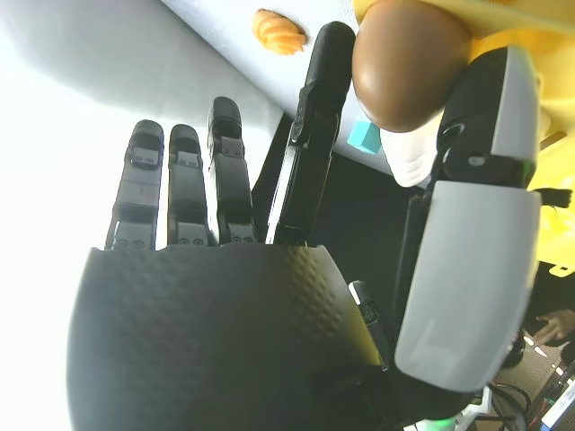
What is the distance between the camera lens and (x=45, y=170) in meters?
0.272

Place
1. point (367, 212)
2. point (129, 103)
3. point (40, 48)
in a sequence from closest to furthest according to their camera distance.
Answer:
point (40, 48) < point (129, 103) < point (367, 212)

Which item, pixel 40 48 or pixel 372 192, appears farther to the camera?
pixel 372 192

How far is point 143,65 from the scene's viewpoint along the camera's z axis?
286 mm

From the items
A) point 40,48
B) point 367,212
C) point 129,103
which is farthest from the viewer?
point 367,212

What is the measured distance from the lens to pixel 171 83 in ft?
1.060

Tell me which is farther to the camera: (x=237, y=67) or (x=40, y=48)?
(x=237, y=67)

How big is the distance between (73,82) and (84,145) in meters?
0.065

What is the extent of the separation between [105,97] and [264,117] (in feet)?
0.889

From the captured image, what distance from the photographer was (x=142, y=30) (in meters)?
0.266

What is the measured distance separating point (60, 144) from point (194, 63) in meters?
0.170

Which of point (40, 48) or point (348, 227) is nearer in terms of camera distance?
point (40, 48)

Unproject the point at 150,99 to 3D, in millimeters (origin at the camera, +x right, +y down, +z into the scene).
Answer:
(-158, -141, 315)

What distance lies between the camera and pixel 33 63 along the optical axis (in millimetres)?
219

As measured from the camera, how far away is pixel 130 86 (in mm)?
289

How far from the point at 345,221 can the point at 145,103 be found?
0.489 m

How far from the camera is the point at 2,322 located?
30.7cm

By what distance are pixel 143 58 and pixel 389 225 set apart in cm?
55.9

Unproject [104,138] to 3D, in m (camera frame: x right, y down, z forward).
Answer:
(-0.200, -0.092, 0.300)

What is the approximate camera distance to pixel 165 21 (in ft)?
0.913

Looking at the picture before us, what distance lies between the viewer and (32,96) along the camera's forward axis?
23.3cm

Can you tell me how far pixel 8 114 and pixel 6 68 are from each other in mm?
38

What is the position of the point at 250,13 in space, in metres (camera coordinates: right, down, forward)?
(-0.031, -0.160, 0.211)
